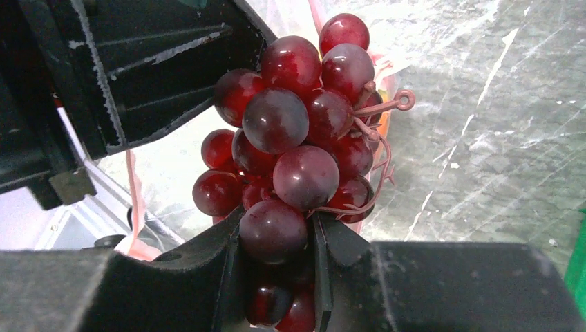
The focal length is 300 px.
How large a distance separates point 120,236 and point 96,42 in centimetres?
38.9

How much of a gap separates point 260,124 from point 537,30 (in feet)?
1.31

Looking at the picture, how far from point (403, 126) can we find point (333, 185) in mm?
295

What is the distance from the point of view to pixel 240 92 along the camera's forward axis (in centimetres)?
10.2

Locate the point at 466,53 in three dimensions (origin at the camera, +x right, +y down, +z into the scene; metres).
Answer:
(0.202, -0.133, 0.357)

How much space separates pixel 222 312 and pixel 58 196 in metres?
0.04

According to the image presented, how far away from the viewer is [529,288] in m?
0.03

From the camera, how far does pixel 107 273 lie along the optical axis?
3.3 centimetres

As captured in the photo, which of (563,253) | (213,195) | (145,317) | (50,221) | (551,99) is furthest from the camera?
(50,221)

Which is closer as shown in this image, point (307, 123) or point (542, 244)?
point (307, 123)

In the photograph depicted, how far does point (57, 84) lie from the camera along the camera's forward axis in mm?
65

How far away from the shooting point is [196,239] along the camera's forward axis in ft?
0.29

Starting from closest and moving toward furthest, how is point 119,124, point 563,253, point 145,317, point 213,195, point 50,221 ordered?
point 145,317, point 119,124, point 213,195, point 563,253, point 50,221

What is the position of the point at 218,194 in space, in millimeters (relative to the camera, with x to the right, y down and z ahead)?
(-31, 12, 115)

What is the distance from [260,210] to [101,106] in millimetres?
51

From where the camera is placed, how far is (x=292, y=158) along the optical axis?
9.5 cm

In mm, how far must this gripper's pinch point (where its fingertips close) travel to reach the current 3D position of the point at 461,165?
262

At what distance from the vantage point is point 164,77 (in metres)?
0.10

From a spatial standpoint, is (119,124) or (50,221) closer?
(119,124)

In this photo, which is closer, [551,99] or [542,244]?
[542,244]

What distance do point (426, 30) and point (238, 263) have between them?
40.0cm

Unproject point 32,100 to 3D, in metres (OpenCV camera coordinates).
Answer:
(-0.056, -0.014, 0.063)

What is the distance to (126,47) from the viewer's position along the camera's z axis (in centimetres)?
8.1

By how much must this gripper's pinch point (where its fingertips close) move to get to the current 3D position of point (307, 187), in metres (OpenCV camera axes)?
(0.008, -0.012, -0.057)

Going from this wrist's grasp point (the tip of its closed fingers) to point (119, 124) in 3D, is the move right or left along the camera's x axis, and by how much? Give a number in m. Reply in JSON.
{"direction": "left", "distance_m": 0.042}

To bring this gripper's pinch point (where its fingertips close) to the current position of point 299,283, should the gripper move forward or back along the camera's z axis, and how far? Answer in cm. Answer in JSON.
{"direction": "back", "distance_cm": 4.9}

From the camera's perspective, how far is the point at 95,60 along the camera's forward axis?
0.07 meters
